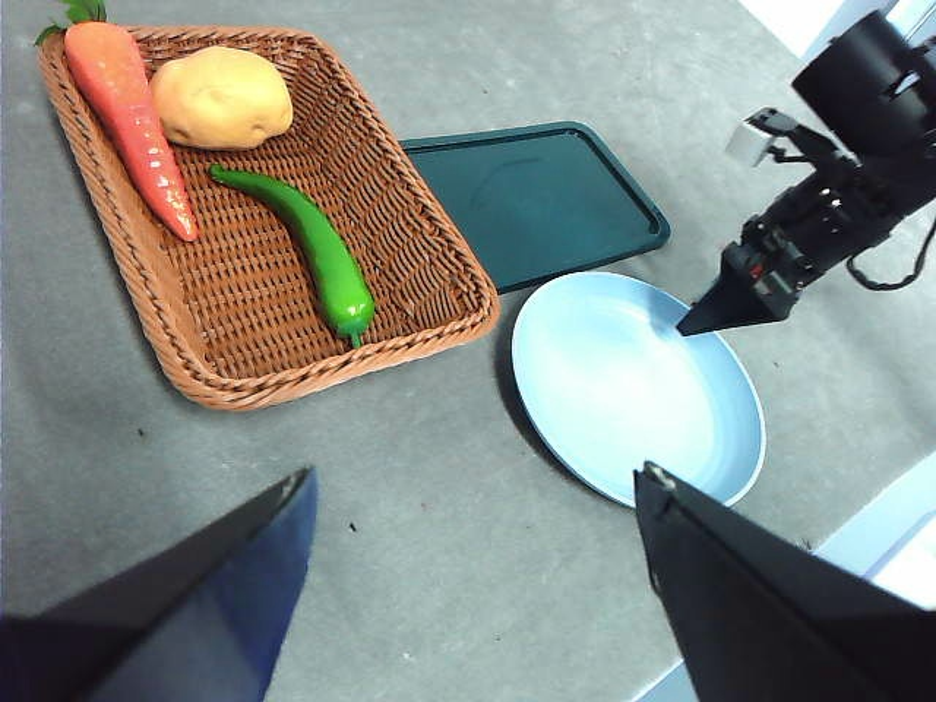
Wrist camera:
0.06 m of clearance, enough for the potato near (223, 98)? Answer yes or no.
no
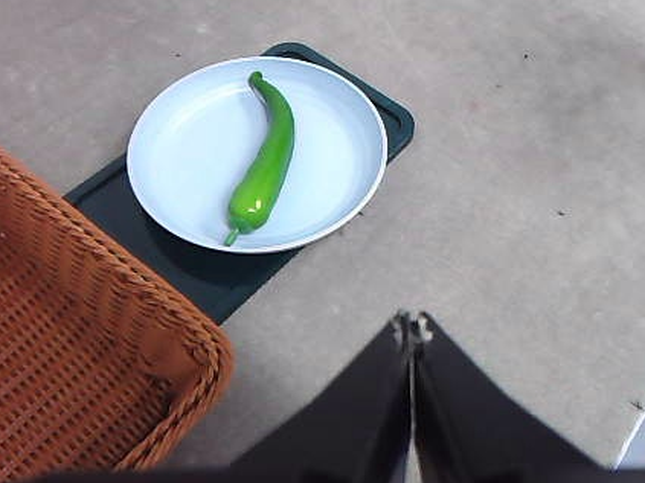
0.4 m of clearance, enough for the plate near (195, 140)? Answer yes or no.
yes
